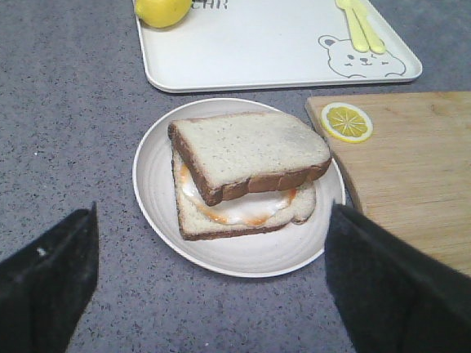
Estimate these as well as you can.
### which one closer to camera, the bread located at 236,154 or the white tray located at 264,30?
bread

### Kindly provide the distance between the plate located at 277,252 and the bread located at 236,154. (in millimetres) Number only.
93

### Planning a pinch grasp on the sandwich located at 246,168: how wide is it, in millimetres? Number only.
141

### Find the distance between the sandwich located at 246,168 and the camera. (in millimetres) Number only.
338

